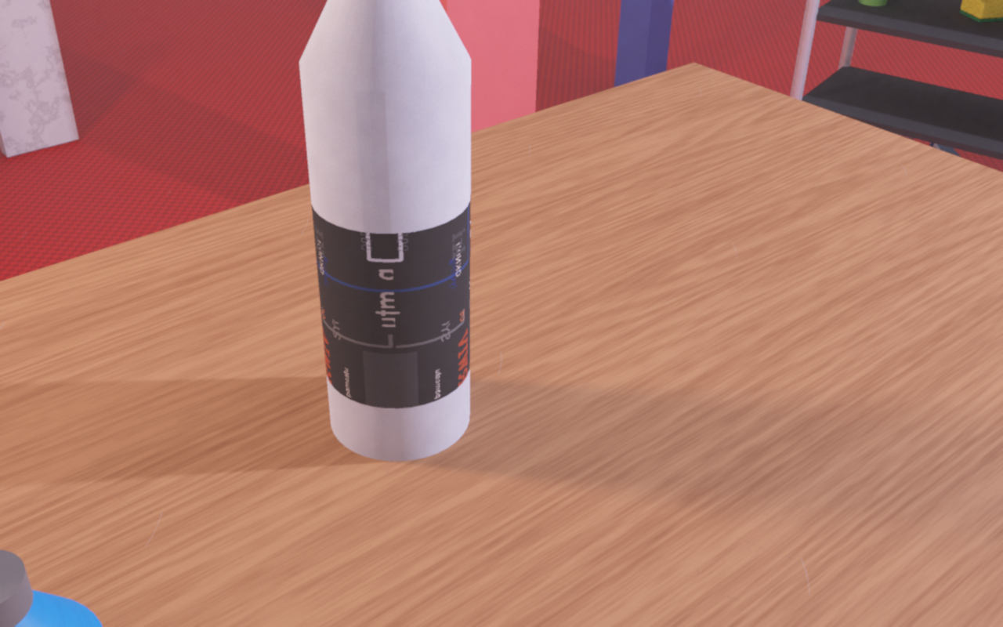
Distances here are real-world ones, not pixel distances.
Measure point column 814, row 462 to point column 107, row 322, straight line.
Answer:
~49.2 centimetres.
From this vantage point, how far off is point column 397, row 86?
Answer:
~50.9 centimetres.
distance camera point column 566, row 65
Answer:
~309.9 centimetres.
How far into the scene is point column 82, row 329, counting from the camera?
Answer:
~74.6 centimetres.
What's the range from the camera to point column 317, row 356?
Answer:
~72.4 centimetres.
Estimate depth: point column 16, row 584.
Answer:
~35.9 centimetres.
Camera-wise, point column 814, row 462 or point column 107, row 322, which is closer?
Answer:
Point column 814, row 462.
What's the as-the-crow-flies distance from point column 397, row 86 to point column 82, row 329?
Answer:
~36.2 centimetres.
